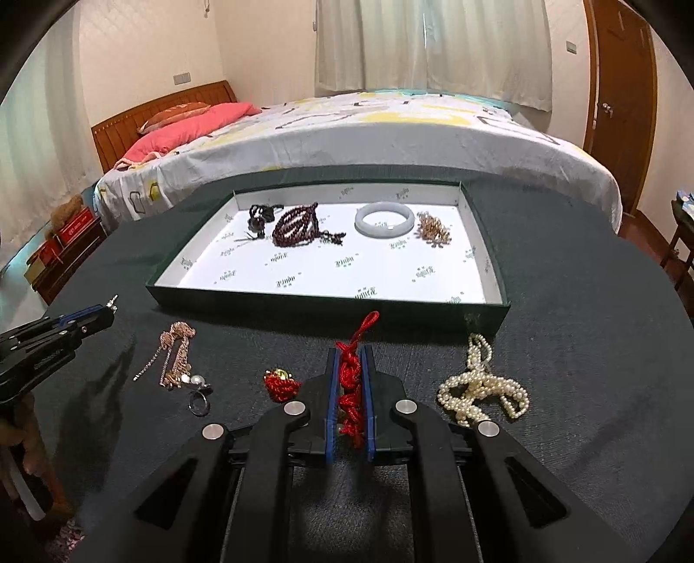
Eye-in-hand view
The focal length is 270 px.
the bed @ [390, 129] to the point at [270, 92] dist: 1866 mm
measured depth of the bed @ [390, 129]: 458 mm
the green tray @ [303, 305] depth (from camera): 183 mm
